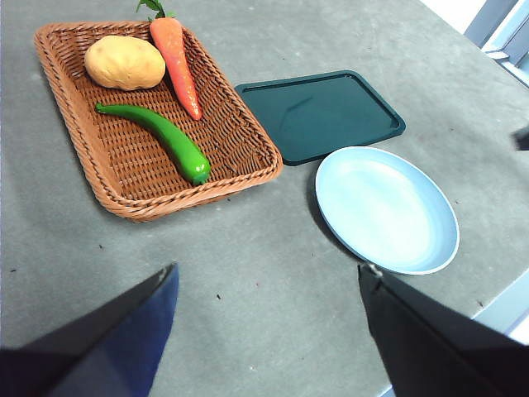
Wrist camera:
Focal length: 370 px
Query: If the camera turned toward the yellow potato and badly overshot, from which edge of the view would the yellow potato leave, right or left?
Result: right
Query: Would you be wrong to say the carrot is in neither the centre nor the right of the picture?
Result: no
